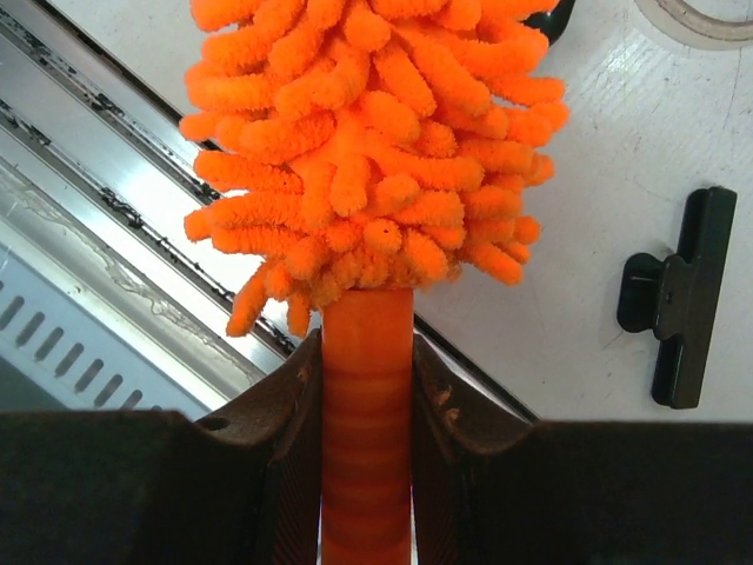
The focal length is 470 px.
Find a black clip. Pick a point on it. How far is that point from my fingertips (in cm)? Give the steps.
Where the fingertips would meet: at (370, 342), depth ≈ 14.9 cm
Black clip: at (671, 294), depth ≈ 19.6 cm
Forward = object depth − fingertip depth = 19.6 − 14.9 = 4.7 cm
Right of the fingertips ≈ 12.7 cm
Down from the fingertips ≈ -1.4 cm
Straight-line distance = √(forward² + right² + down²) = √(4.7² + 12.7² + (-1.4)²) = 13.6 cm
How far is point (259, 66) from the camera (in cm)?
10.8
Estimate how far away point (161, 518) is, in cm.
3.7
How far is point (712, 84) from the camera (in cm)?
20.6
